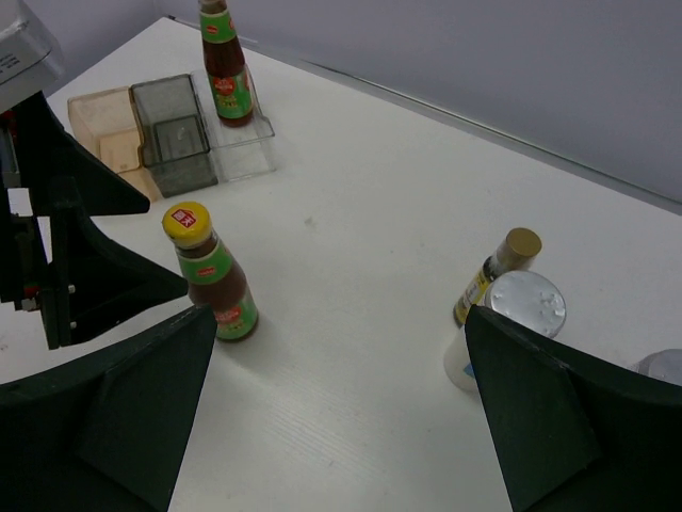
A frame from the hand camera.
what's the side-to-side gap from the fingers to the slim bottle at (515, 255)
right 14.0 cm

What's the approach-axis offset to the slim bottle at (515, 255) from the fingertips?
13.6 cm

